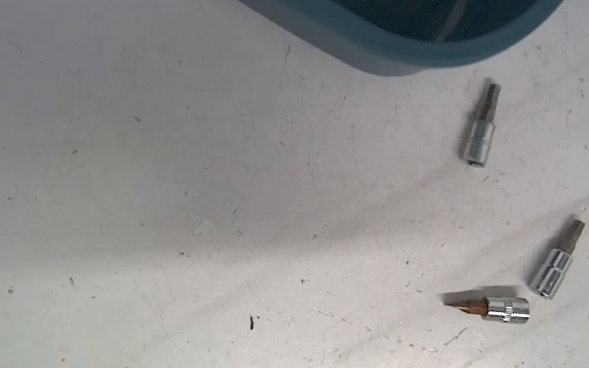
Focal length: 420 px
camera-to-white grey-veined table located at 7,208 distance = 17.8 cm.
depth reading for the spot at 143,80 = 18.0 cm.
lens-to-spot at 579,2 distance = 18.9 cm.
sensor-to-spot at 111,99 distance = 18.0 cm.
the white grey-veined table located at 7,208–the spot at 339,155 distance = 13.6 cm.
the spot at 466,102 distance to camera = 18.8 cm.
